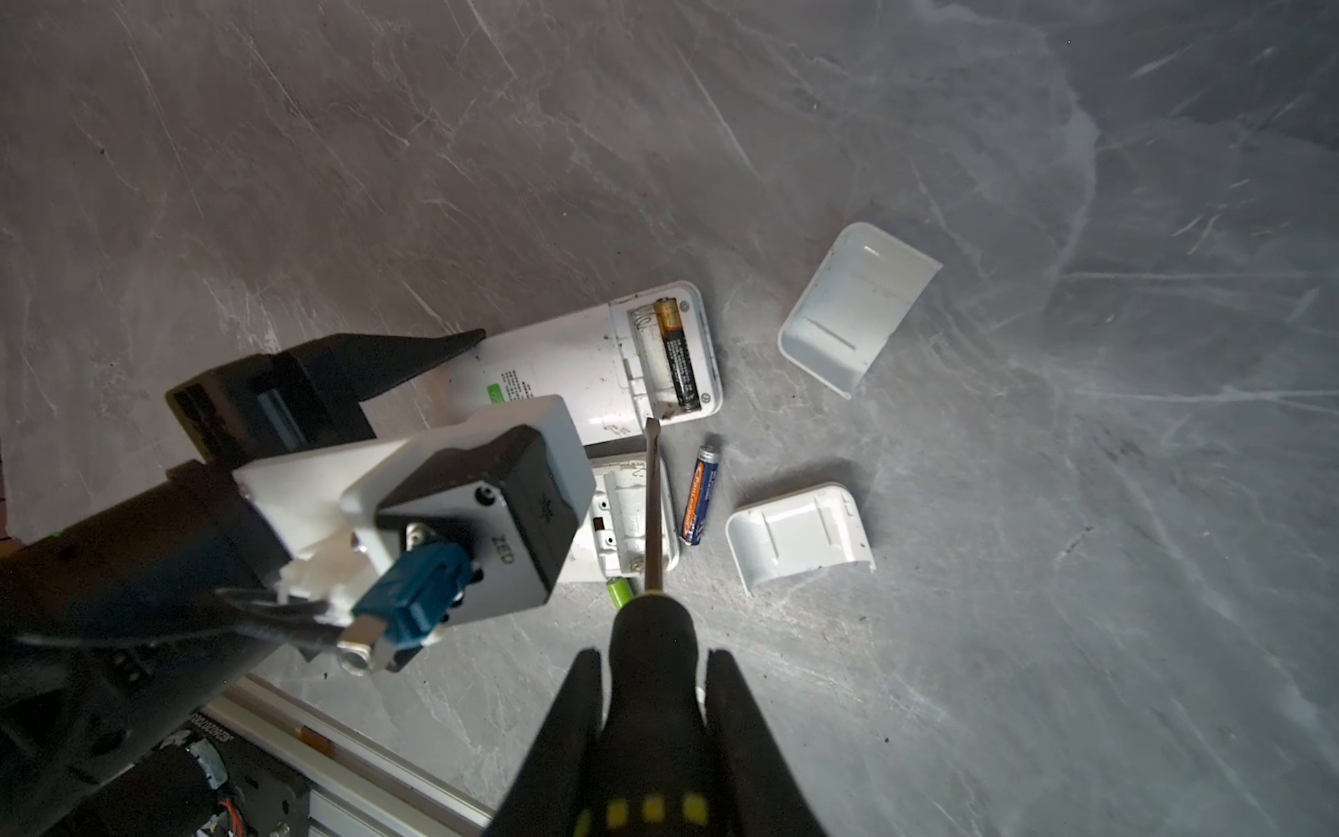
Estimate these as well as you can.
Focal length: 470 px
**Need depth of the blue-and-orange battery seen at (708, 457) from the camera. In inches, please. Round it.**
Roughly 8 in.

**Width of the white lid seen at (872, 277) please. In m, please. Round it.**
Roughly 0.04 m.

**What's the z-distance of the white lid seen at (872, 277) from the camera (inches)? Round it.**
Roughly 7 in.

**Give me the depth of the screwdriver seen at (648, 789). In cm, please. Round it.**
Roughly 6 cm.

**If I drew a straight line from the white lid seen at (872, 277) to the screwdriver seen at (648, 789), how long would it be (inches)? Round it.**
Roughly 7 in.

